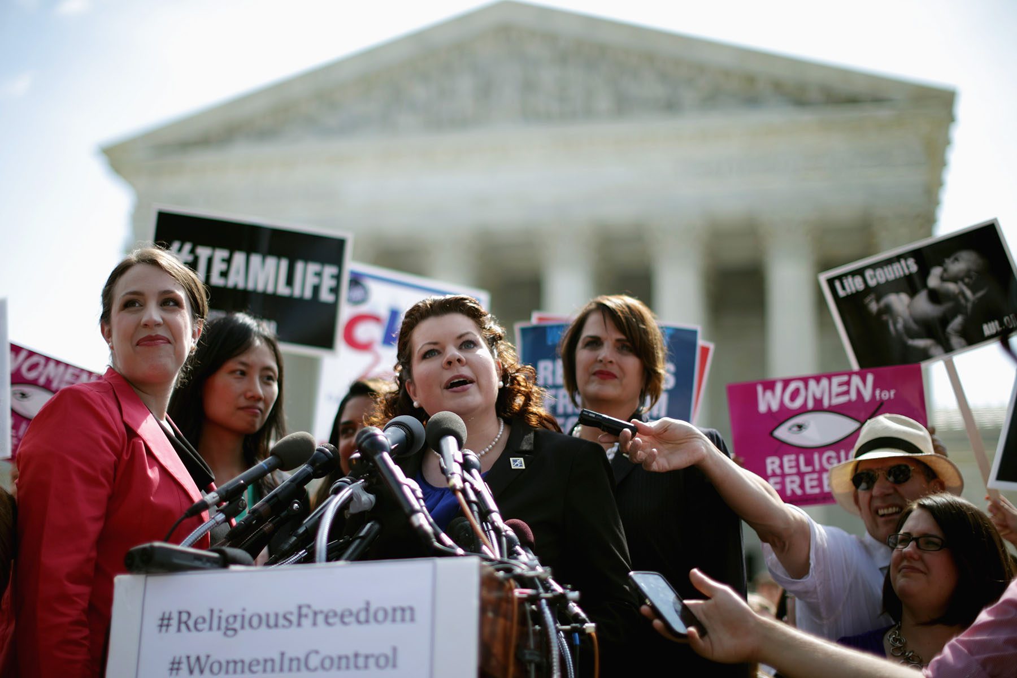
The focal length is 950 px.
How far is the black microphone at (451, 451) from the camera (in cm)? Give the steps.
Opposite edges: (451, 411), (451, 488)
Physical size parallel to the image plane ≈ 24.3 cm
Apparent size = 488 - 411 = 77 px
Distance from the camera = focal length · physical size / apparent size = 950 · 24.3 / 77 = 299.8 cm
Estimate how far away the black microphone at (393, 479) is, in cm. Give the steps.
Opposite edges: (358, 434), (435, 541)
Physical size parallel to the image plane ≈ 36.5 cm
Apparent size = √((435 - 358)² + (541 - 434)²) = 132 px
Distance from the camera = focal length · physical size / apparent size = 950 · 36.5 / 132 = 262.7 cm
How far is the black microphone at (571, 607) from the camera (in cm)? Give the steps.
Opposite edges: (518, 520), (583, 632)
Physical size parallel to the image plane ≈ 36.7 cm
Apparent size = √((583 - 518)² + (632 - 520)²) = 129 px
Distance from the camera = focal length · physical size / apparent size = 950 · 36.7 / 129 = 270.3 cm
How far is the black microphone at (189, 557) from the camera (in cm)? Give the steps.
Opposite edges: (124, 557), (252, 558)
Physical size parallel to the image plane ≈ 31.2 cm
Apparent size = √((252 - 124)² + (558 - 557)²) = 128 px
Distance from the camera = focal length · physical size / apparent size = 950 · 31.2 / 128 = 231.6 cm
